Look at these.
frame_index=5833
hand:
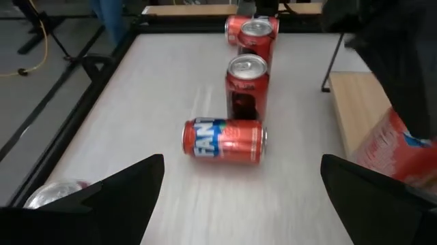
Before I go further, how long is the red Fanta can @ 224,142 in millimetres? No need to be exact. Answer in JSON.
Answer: {"result_mm": 115}
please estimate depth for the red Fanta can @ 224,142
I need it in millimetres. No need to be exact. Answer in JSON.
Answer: {"result_mm": 311}
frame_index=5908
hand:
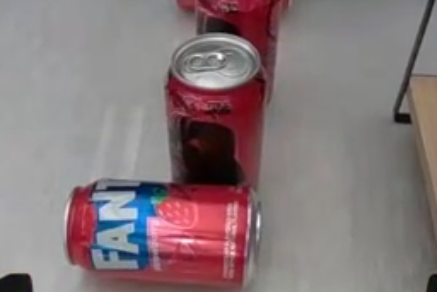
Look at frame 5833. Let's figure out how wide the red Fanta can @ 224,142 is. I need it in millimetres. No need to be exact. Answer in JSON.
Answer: {"result_mm": 60}
